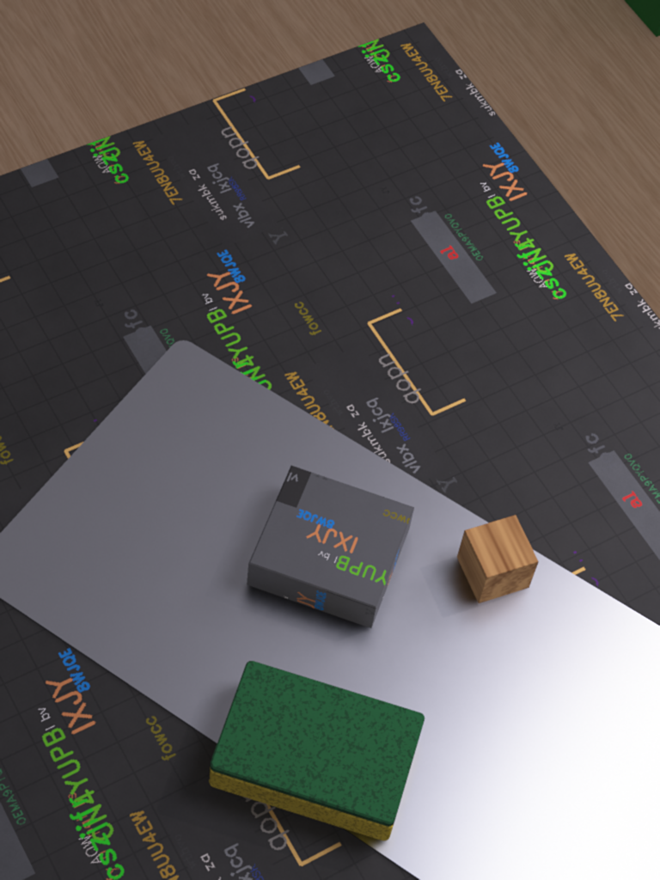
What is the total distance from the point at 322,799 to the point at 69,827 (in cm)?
14.2

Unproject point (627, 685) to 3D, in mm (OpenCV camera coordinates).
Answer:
(177, 146, 1061)

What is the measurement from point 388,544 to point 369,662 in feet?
0.23

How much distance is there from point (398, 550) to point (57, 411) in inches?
9.43

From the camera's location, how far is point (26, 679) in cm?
103.4

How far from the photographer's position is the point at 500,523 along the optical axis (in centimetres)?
107.4

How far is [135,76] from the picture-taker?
242.9cm

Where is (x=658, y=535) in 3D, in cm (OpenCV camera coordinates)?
(20.6, 6.0, 111.9)

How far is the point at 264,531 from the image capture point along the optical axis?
3.495ft

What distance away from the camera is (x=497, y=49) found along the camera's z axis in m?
2.51

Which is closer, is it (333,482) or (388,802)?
(388,802)

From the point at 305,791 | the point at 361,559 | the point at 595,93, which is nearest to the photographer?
the point at 305,791

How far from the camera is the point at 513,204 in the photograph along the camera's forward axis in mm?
1256

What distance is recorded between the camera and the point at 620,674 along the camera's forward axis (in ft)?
3.49

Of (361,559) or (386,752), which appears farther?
(361,559)

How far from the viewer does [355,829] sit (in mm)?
994

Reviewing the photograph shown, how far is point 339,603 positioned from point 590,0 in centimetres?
172.9
